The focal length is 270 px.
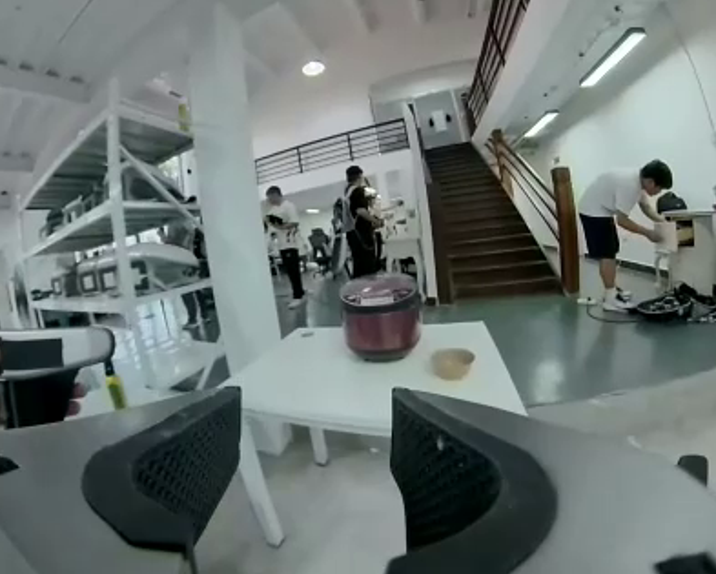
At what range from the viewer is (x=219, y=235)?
1.190 meters

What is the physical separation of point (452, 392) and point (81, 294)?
7.113 ft

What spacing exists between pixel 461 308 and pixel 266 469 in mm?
2220

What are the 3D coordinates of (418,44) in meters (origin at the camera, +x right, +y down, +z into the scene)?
(1.807, -6.109, 5.579)

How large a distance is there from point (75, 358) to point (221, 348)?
147.2 cm

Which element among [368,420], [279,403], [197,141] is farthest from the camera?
[197,141]

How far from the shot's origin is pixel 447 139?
23.024 ft

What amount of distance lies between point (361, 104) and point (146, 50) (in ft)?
21.528

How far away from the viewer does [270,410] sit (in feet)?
2.148

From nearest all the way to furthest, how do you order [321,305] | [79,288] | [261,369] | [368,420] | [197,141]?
[368,420]
[261,369]
[197,141]
[79,288]
[321,305]

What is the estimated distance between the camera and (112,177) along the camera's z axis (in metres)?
0.757

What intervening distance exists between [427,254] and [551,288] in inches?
55.55

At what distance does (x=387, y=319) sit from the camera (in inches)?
29.62

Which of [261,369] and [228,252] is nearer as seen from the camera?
[261,369]

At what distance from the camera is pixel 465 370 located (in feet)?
2.234

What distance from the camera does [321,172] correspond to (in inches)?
273.88

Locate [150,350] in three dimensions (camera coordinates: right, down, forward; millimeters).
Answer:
(-1244, 425, 1379)

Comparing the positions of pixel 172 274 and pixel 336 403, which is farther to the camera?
pixel 172 274

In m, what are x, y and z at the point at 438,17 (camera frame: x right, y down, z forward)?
(2.370, -6.689, 5.117)

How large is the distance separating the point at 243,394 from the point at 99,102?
2603 millimetres

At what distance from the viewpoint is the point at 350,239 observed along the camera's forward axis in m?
3.011

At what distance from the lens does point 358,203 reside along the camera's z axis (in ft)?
9.408

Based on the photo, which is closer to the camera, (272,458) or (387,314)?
(387,314)
